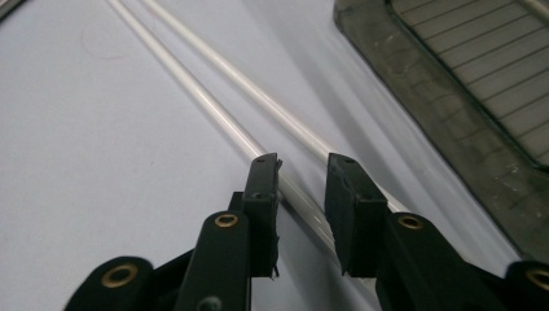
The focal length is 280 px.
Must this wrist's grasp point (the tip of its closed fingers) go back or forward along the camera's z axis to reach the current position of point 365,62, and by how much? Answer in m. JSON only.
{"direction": "forward", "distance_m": 0.024}

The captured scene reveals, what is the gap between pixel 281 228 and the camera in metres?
0.102

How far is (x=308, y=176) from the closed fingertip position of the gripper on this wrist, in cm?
0.6

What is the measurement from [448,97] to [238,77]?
0.287 feet

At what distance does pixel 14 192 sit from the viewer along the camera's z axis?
115 mm

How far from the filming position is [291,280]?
10.0 cm

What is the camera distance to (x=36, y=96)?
13.4 centimetres

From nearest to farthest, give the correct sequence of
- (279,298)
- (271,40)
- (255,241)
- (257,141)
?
(255,241) < (279,298) < (257,141) < (271,40)

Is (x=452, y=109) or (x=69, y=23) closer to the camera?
(x=452, y=109)

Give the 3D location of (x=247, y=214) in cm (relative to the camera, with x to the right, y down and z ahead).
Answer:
(-0.6, 1.4, 6.9)

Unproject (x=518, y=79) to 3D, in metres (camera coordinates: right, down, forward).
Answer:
(0.114, -0.035, 0.130)

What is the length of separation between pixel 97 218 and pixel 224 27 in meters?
0.108

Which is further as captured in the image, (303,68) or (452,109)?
(303,68)

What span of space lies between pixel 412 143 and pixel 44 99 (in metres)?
0.170

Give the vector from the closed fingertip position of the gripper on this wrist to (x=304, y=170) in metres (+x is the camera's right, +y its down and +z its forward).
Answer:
(0.004, 0.000, 0.003)

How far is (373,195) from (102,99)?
12.8cm

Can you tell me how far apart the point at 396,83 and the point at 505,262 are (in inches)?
3.09

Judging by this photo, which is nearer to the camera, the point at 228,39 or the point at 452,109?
the point at 452,109

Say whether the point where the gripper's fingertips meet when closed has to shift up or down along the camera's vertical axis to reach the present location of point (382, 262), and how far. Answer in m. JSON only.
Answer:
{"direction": "down", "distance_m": 0.020}

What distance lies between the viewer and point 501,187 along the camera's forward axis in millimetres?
96

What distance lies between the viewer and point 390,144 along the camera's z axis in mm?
120

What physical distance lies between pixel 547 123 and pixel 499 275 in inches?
2.82

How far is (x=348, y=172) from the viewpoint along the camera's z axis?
0.259ft

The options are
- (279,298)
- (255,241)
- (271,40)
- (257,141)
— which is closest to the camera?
(255,241)

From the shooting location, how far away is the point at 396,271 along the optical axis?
62mm

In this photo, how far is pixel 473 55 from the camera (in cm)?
13.6

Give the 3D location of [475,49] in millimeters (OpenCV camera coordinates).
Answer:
(99, -52, 137)
